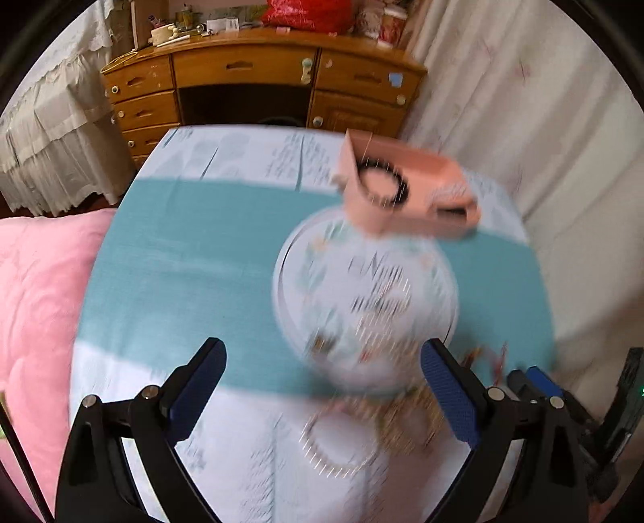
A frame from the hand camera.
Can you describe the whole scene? A gripper reaches over a table with a printed top, where a small open container and some bracelet-like rings are lying. Behind it is a wooden desk with drawers, with a pale curtain on the right and pink bedding on the left.
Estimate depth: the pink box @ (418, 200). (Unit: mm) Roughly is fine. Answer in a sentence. The range from the camera to the pink box @ (418, 200) is 313 millimetres.
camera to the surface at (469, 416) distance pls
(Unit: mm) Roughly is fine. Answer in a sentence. The range from the camera to the surface at (469, 416) is 60 millimetres.
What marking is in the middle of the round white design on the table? Dark script-style lettering
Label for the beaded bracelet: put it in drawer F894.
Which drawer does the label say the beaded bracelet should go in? The label says it should go in drawer F894.
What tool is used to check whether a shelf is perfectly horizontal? A spirit level
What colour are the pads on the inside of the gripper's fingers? Dark blue
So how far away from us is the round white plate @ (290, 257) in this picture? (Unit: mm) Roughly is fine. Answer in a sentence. In camera coordinates, the round white plate @ (290, 257) has a depth of 247 millimetres.
